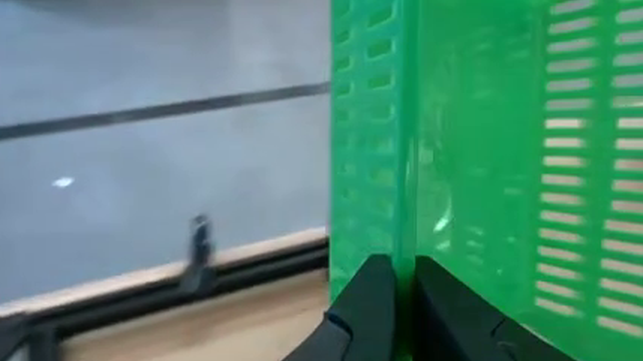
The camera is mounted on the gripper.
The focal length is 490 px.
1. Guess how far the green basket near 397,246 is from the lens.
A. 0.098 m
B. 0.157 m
A.
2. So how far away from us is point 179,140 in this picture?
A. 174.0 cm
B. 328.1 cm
A.
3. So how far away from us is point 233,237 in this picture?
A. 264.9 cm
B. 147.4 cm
B.
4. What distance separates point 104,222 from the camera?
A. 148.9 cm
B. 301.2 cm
A.
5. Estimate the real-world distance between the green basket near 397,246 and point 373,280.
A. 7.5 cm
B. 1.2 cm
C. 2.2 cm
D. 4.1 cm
B.
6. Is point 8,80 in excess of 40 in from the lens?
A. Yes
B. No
A.
